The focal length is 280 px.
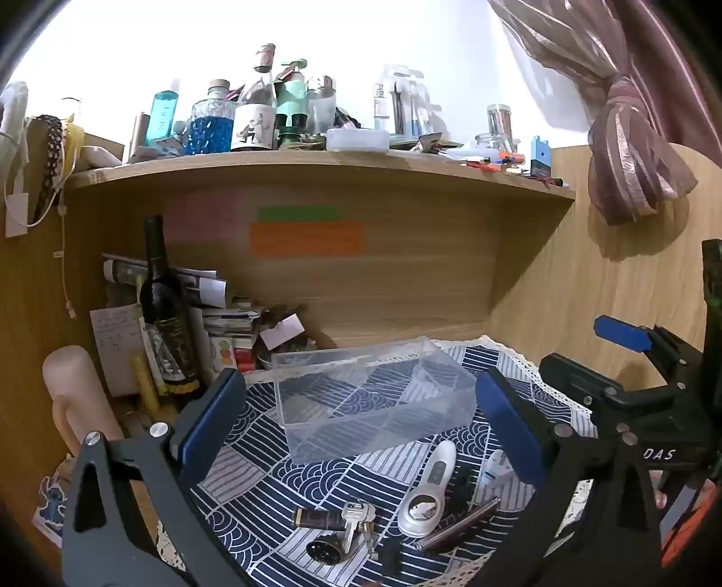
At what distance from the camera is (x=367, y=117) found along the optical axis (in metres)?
0.435

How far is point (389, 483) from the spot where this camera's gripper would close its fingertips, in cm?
22.1

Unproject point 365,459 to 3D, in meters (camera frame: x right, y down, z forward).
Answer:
(0.006, 0.201, 0.288)

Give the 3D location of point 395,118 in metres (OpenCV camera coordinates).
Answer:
(0.061, -0.305, 0.419)

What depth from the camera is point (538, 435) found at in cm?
6.2

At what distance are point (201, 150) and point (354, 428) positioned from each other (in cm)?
35.9

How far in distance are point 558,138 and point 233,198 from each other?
0.642 m

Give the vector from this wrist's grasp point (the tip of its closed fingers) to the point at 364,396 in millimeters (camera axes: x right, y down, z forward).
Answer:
(6, 131, 288)

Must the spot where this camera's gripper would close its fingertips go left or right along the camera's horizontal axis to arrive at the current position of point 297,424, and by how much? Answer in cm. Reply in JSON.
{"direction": "left", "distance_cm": 6.4}

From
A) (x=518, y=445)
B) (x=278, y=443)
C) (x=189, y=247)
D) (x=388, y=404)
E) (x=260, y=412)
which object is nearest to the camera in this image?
(x=518, y=445)

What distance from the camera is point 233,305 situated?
42.7 centimetres

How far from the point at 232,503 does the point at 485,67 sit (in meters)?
0.928

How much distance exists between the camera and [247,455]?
275 mm

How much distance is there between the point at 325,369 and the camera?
45.5 cm

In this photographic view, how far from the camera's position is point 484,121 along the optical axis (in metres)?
0.507

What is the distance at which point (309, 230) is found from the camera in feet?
1.589

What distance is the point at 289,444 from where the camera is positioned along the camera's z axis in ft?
0.848

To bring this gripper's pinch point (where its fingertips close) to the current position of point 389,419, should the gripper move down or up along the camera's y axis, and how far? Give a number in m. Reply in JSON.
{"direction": "down", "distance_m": 0.109}

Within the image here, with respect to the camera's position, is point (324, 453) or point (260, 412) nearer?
point (324, 453)

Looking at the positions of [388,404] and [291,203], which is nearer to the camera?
[388,404]

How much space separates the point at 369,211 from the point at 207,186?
0.968 feet

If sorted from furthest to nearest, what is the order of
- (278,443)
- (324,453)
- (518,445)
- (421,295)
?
(421,295)
(278,443)
(324,453)
(518,445)

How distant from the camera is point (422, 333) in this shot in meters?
0.595

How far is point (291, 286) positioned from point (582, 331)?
1.727 feet

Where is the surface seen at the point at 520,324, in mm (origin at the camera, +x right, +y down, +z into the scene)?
(333, 68, 507)

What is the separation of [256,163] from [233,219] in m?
0.233
